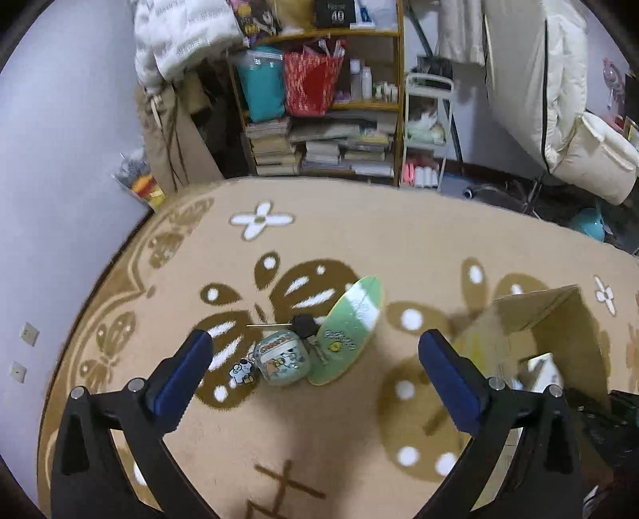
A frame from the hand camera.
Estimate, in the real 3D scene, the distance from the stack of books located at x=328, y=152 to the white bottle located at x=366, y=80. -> 38.7 centimeters
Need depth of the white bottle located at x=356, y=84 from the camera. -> 83.0 centimeters
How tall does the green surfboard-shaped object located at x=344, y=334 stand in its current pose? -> 1.6 centimeters
